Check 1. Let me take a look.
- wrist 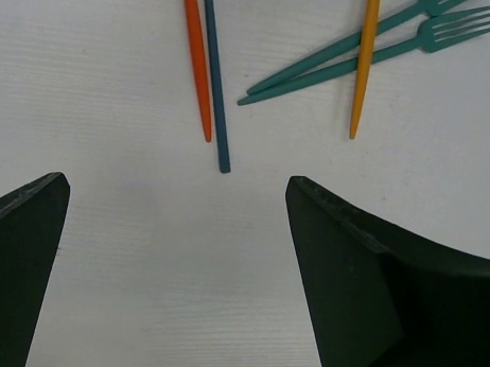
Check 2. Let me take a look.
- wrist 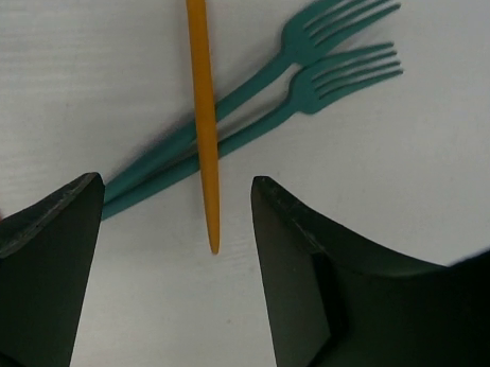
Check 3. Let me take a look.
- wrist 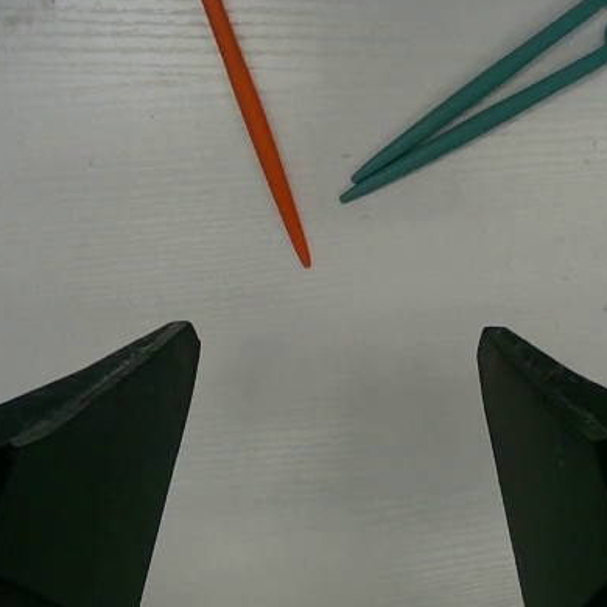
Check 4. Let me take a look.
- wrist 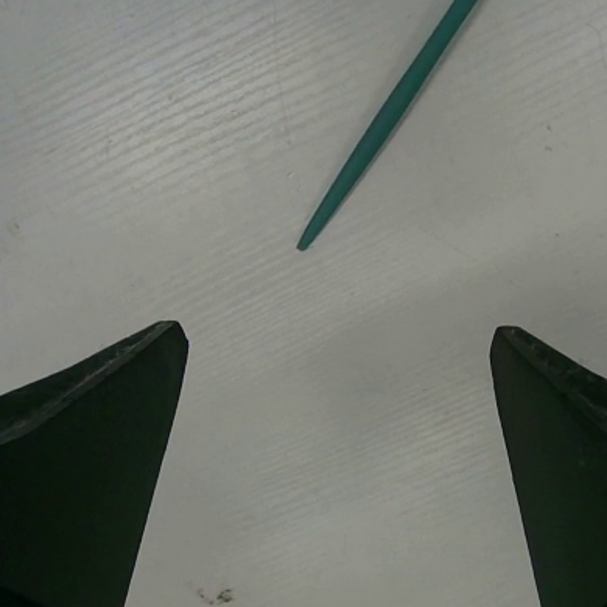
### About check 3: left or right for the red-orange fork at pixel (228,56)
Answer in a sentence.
For the red-orange fork at pixel (228,56), it's left.

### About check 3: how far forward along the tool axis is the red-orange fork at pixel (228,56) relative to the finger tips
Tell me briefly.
Close to 0.132m.

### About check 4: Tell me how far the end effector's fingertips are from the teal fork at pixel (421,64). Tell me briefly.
roughly 0.139m

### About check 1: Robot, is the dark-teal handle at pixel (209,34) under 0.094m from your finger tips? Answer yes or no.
no

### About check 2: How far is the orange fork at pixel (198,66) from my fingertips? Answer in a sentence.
The gap is 0.054m.

